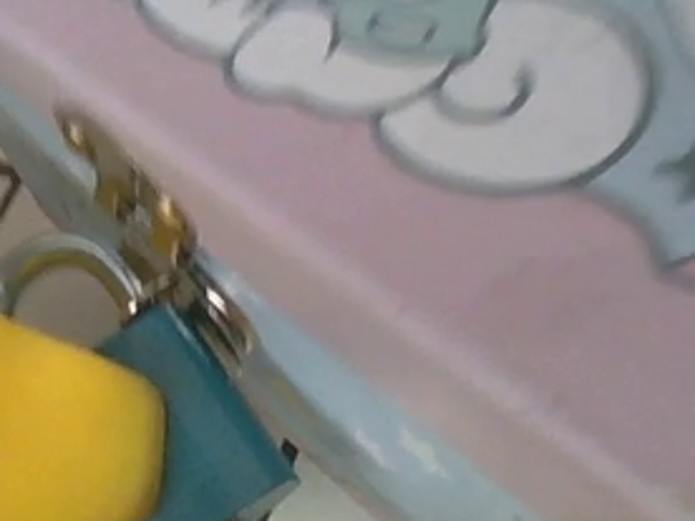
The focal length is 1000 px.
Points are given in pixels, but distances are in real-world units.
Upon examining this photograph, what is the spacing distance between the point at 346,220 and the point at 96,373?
0.115 ft

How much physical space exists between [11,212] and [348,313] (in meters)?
0.176

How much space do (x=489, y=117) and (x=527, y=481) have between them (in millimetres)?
30

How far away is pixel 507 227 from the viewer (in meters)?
0.076

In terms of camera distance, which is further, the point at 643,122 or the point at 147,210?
the point at 147,210

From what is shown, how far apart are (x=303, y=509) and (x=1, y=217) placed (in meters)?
0.111

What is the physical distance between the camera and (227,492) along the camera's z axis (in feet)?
0.334

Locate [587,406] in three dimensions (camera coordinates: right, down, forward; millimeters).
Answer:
(16, 10, 66)

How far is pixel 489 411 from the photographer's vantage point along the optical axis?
70 mm

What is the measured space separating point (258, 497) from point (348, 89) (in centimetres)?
4.2

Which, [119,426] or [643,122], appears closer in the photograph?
[643,122]

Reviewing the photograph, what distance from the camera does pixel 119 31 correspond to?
10.1cm

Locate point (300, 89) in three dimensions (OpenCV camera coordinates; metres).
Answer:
(-0.004, -0.015, 0.091)

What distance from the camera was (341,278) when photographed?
0.254ft

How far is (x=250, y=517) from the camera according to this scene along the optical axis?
106 mm

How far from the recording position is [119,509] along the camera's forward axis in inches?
3.87

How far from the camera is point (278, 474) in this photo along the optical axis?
102mm

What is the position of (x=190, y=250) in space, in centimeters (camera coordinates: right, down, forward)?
(-1.6, -0.1, 10.2)

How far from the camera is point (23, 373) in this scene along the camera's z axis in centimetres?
9.5
